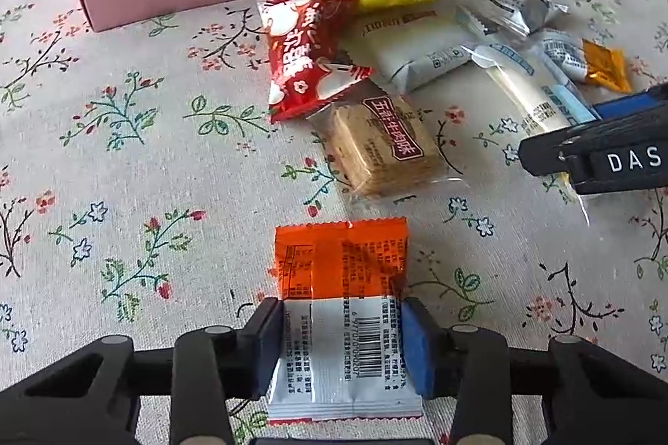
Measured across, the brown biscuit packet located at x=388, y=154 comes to 3.9 cm.
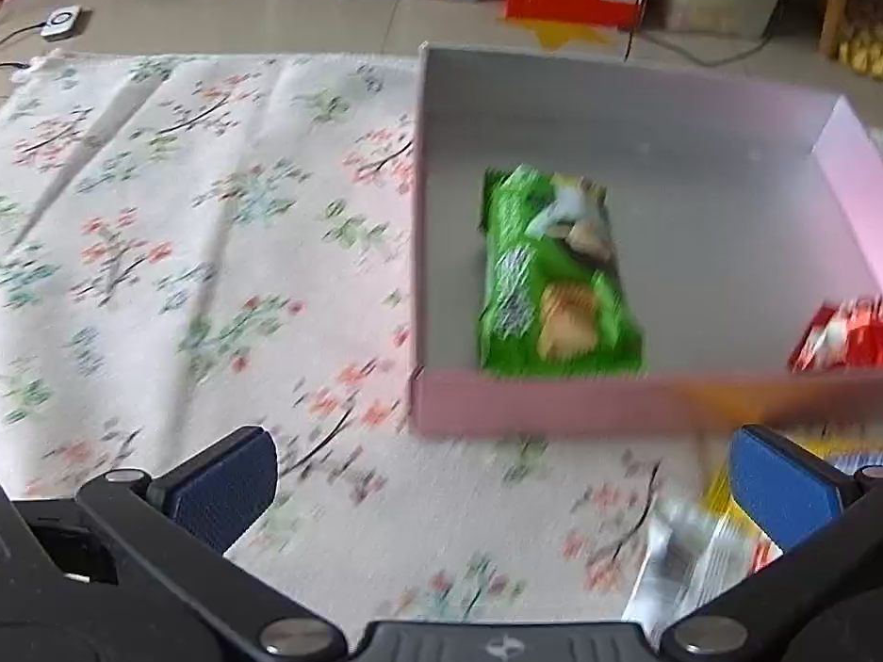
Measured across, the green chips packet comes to 4.7 cm.
